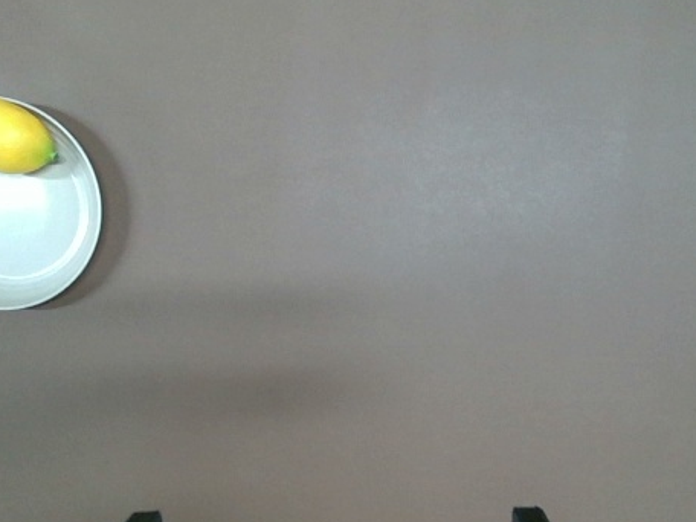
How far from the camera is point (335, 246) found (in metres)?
0.581

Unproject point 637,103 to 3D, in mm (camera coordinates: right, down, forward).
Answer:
(277, -151, 559)

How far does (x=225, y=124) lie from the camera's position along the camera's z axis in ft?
1.898

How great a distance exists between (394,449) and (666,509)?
293 mm

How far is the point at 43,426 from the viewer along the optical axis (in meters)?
0.606

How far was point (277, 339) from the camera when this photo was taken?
0.589 metres

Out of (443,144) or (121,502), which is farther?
(121,502)

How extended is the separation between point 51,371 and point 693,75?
69.3 cm

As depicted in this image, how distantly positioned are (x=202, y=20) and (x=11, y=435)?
45.6cm

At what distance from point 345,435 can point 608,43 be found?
0.458 m

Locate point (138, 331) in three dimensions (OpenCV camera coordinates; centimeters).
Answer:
(-20.9, 7.1, 59.5)

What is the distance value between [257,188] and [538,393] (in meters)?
0.345

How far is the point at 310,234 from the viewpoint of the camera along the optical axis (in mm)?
581

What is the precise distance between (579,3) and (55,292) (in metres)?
0.566

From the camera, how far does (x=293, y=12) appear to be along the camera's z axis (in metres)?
0.569

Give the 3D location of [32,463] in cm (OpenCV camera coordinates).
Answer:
(-32.5, 20.9, 60.9)

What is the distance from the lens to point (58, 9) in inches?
22.78

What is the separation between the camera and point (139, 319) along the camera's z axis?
0.594 meters

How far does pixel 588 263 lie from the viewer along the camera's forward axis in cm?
57.0
